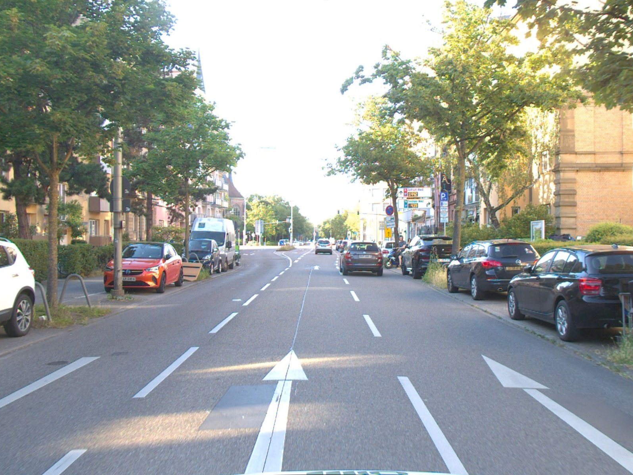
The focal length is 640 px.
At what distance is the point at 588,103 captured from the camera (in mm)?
35014

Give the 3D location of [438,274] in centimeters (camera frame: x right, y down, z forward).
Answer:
(420, 120, 2186)

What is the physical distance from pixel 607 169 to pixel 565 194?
268 cm

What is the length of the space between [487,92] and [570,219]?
50.0ft

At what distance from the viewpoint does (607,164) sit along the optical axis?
115 ft

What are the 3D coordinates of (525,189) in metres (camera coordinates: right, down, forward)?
(11.64, -2.57, 35.45)

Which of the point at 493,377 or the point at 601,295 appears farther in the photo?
the point at 601,295

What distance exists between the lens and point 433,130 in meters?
25.5

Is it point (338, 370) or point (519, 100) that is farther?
point (519, 100)

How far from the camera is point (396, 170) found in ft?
114

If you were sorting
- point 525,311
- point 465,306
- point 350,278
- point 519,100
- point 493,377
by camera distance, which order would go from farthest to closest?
point 350,278 → point 519,100 → point 465,306 → point 525,311 → point 493,377

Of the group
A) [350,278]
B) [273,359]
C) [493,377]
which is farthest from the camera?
[350,278]

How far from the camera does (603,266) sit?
9860 millimetres

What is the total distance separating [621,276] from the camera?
938 cm

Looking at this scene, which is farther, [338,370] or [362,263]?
[362,263]

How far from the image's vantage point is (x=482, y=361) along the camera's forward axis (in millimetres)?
8297

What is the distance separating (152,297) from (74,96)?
832 cm

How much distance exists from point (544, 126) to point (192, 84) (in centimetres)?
2879

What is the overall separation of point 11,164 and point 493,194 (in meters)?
28.1

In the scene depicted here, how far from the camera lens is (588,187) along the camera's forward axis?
35.0m

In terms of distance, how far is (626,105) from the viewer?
7003 millimetres

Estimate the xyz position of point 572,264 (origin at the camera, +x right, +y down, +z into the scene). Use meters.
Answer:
(4.35, 0.43, 10.81)

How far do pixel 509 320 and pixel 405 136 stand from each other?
80.0 ft
